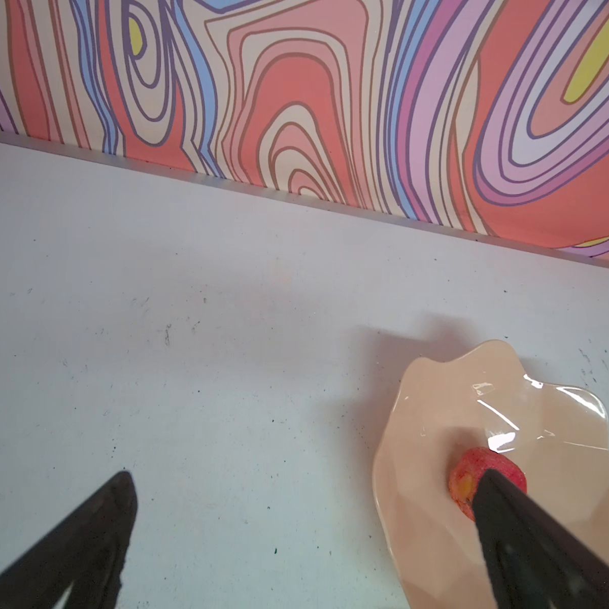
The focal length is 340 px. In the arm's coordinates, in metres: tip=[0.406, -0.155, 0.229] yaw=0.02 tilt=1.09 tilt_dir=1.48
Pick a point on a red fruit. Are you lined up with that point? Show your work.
Red fruit: pixel (480, 460)
Where the gripper would land if it went straight down: (238, 536)
Offset right in the picture ≈ 0.191 m
Offset up in the picture ≈ 0.048 m
Picture right, in the arm's axes = (cos(yaw), sin(yaw)) = (cos(0.02), sin(0.02)) = (1.000, 0.020)
Picture up, in the arm's axes = (-sin(yaw), cos(yaw)) = (-0.020, 1.000)
Move = offset right × picture right + offset up × picture up = 0.191 × (1.000, 0.020) + 0.048 × (-0.020, 1.000) = (0.190, 0.052) m
Target = tip + move = (0.406, -0.155) + (0.190, 0.052) = (0.596, -0.103) m
Distance to move = √(0.190² + 0.052²) = 0.197 m
Lined up (within 0.02 m)? 0.197 ≥ 0.02, so no
